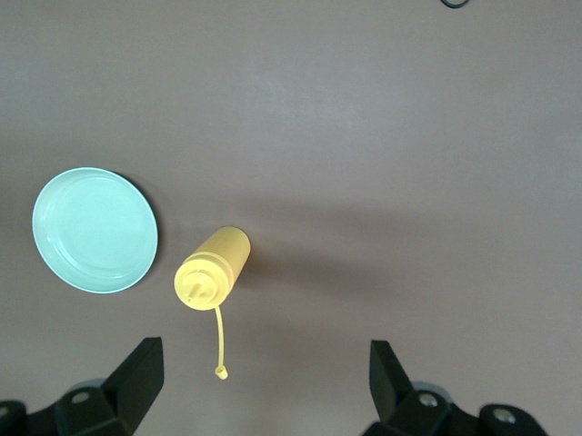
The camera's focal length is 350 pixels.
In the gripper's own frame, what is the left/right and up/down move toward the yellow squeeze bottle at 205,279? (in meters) It's 0.084 meters left and 0.032 meters down.
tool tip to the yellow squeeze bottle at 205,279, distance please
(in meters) That's about 0.239 meters.
